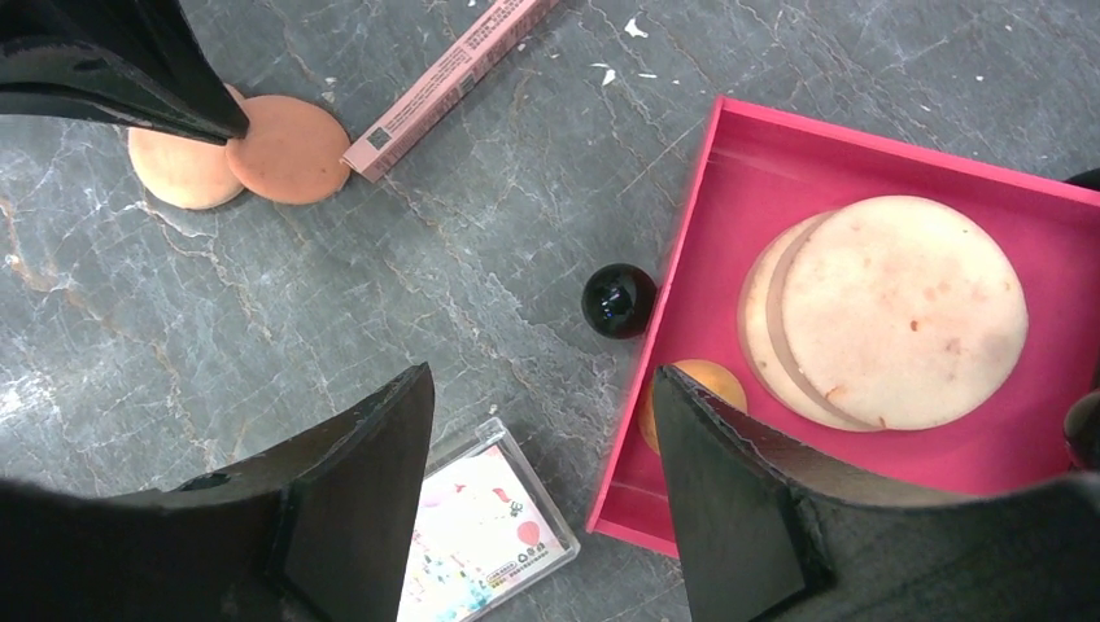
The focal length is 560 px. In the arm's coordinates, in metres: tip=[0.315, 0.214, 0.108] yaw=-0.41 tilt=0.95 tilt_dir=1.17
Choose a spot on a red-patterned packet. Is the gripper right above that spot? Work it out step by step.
Red-patterned packet: at (494, 538)
Spot straight below the gripper: (544, 364)
Gap right in the image ≈ -0.019 m
Gap up in the image ≈ -0.067 m
Image right, in the arm's axes = (cos(yaw), sin(yaw)) = (cos(-0.41), sin(-0.41)) = (0.917, -0.399)
Image up, in the arm's axes = (-sin(yaw), cos(yaw)) = (0.399, 0.917)
Move = gap right * image right + gap up * image up = -0.019 * (0.917, -0.399) + (-0.067) * (0.399, 0.917) = (-0.044, -0.054) m
Target = tip + move = (0.315, 0.214) + (-0.044, -0.054) = (0.271, 0.160) m
Distance to move = sqrt((-0.044)^2 + (-0.054)^2) = 0.070 m
Lined up (within 0.02 m)? 0.070 >= 0.02, so no
